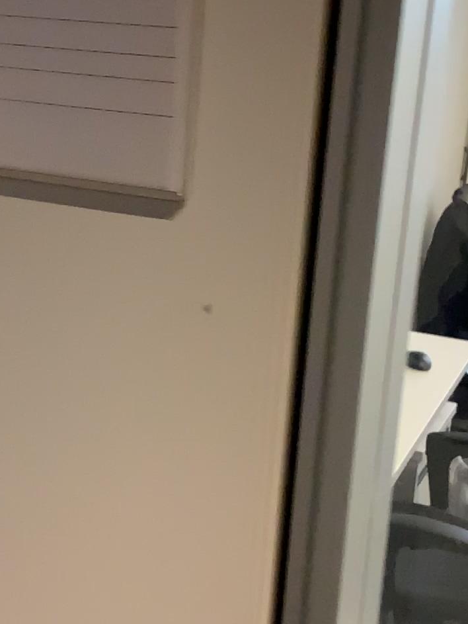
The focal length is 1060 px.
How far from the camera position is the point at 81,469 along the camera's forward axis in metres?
0.50

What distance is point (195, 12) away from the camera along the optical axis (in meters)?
0.43

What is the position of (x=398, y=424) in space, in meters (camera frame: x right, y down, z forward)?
(0.16, 0.11, 1.06)

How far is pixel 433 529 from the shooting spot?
2110 mm

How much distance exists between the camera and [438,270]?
1962 millimetres

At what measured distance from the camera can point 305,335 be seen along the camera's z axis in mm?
451

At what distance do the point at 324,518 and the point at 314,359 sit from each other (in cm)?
7

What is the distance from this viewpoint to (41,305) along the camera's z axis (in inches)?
19.2

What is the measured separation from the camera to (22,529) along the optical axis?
0.52 metres

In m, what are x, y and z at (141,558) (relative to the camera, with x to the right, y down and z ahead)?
(-0.04, 0.11, 0.50)

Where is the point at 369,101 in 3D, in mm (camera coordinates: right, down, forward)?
(53, -82, 414)

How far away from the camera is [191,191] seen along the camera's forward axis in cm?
45

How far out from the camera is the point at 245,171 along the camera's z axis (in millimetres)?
441
